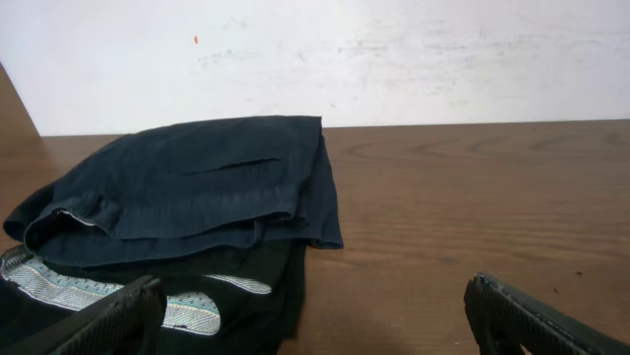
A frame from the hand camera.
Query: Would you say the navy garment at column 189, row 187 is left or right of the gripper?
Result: My answer: left.
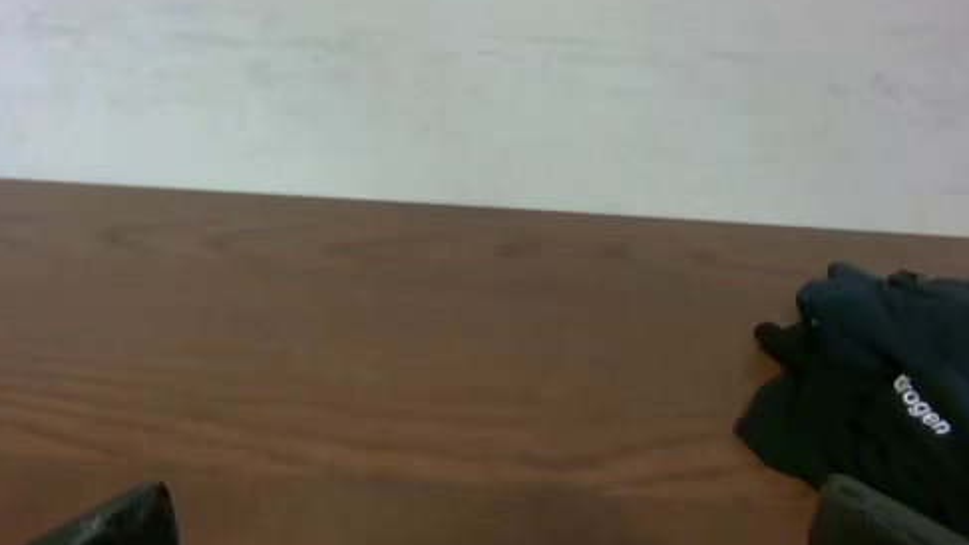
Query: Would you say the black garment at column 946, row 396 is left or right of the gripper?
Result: My answer: right.
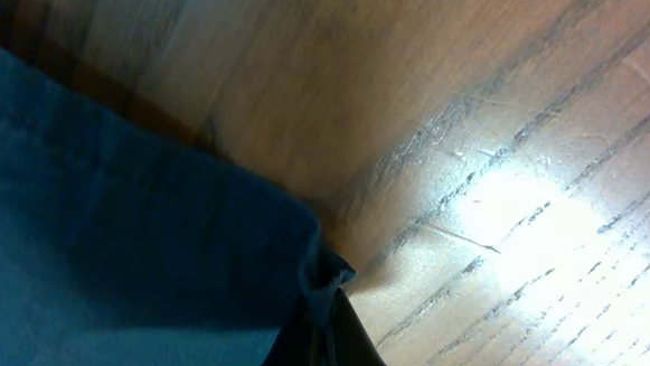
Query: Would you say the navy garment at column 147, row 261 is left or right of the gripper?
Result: My answer: left.
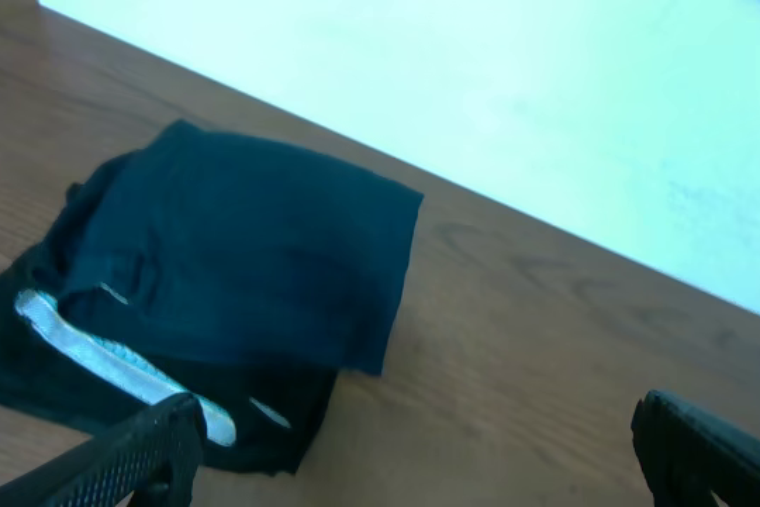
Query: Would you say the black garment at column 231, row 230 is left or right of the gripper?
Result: My answer: left.
